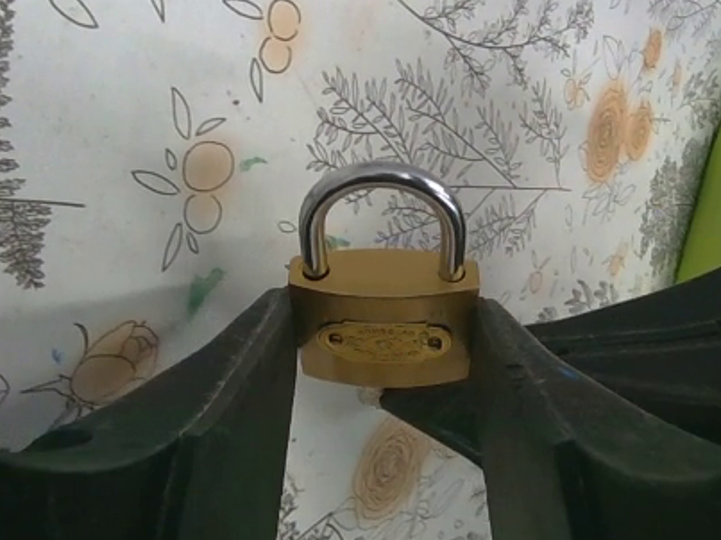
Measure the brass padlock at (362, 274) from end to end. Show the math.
True size ≈ 3.7 cm
Opposite edges: (290, 274), (478, 274)
Size in pixels = 478 − 290 = 188 px
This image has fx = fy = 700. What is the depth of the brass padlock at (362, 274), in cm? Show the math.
Depth = focal length × true size ÷ size in pixels = 700 × 3.7 ÷ 188 = 13.8 cm
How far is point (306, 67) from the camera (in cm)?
16.2
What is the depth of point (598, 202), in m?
0.320
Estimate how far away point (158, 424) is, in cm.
8.1
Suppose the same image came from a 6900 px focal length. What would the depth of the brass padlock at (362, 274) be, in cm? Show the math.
Depth = focal length × true size ÷ size in pixels = 6900 × 3.7 ÷ 188 = 135.8 cm
